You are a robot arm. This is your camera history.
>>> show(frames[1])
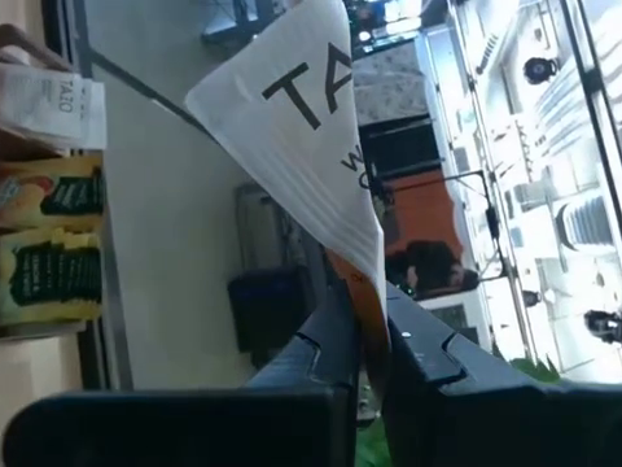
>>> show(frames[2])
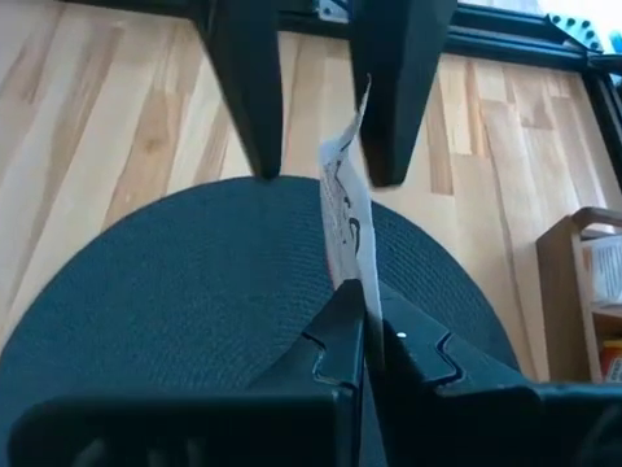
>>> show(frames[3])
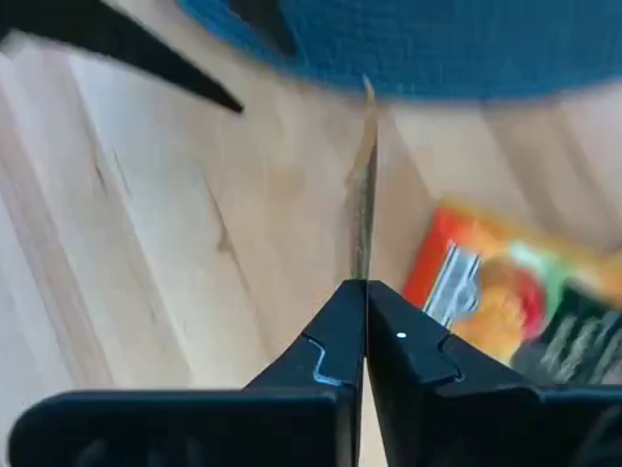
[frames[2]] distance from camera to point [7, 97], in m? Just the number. 0.41
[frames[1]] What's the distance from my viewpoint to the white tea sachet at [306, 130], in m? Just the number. 0.08
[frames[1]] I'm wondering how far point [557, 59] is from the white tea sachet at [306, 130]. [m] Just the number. 3.94
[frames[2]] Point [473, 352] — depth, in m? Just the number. 0.07
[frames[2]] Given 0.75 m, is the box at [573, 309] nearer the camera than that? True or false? true
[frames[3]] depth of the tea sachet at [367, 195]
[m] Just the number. 0.17
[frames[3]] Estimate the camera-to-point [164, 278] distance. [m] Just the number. 0.20
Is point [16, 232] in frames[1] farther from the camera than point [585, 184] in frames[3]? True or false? true
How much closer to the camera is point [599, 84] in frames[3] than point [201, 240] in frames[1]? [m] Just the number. 2.38
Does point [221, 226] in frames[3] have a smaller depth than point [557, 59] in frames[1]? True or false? true
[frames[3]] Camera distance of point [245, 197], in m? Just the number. 0.19
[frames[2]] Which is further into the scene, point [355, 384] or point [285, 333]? point [285, 333]
